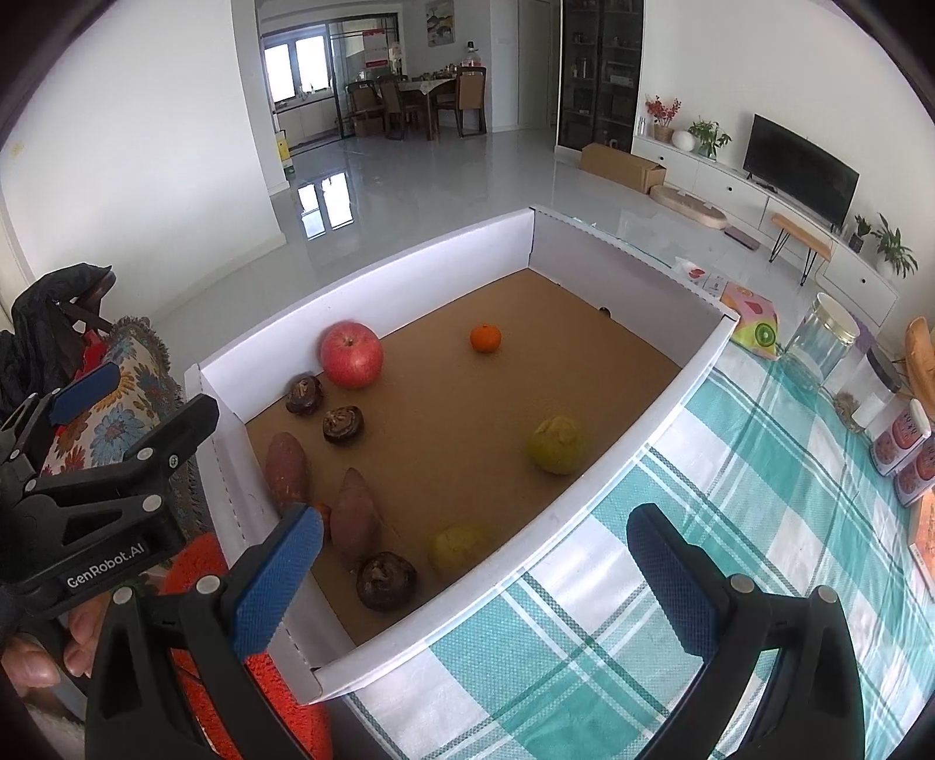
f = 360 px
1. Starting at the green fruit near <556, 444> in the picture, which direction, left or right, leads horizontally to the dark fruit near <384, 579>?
left
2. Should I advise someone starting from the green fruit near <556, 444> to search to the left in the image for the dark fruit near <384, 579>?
yes
